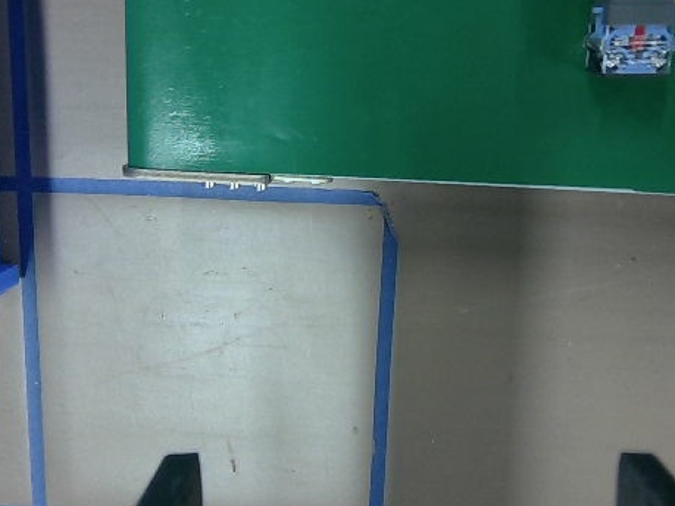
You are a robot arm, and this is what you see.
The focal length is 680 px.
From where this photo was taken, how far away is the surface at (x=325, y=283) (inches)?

Approximately 18.0 inches

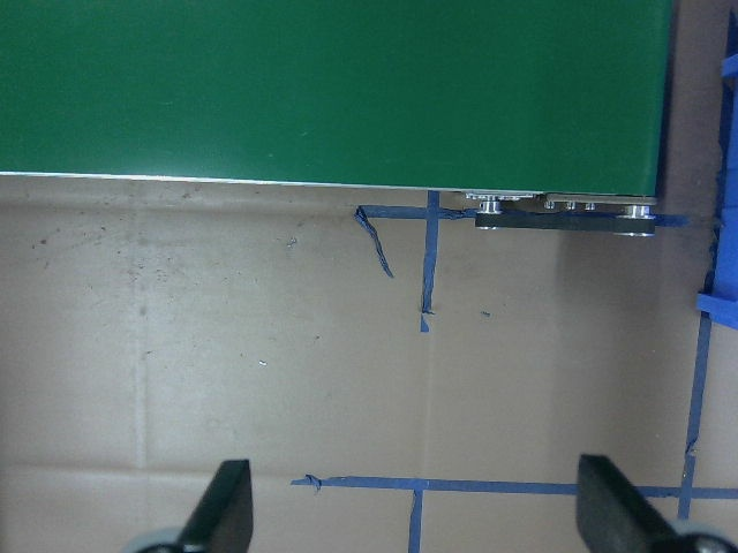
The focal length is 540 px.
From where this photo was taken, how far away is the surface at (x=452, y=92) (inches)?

Approximately 14.6 inches

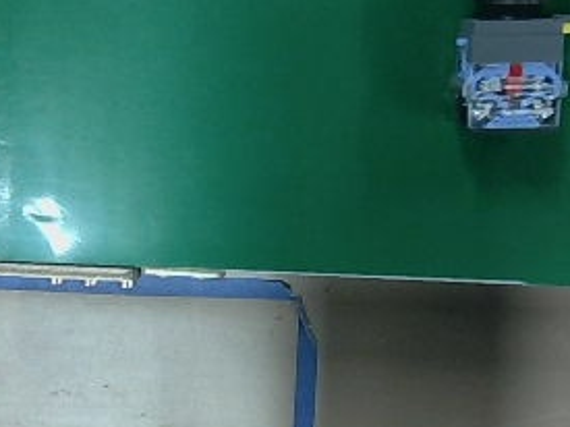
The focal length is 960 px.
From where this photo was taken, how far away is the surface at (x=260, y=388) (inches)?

Approximately 18.1 inches

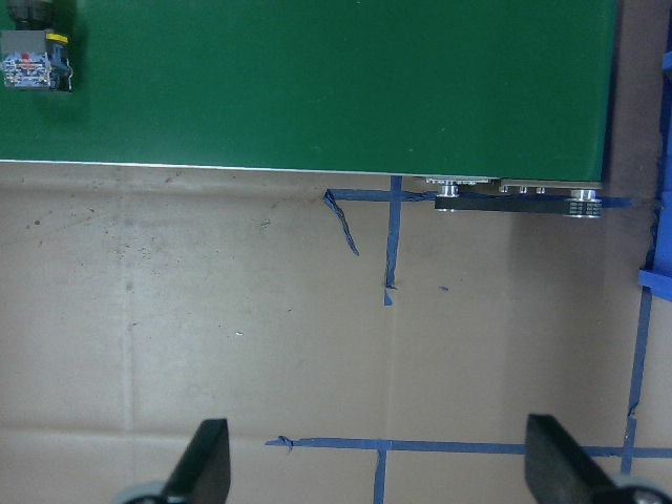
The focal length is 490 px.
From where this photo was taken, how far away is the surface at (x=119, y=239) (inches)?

Approximately 17.8 inches

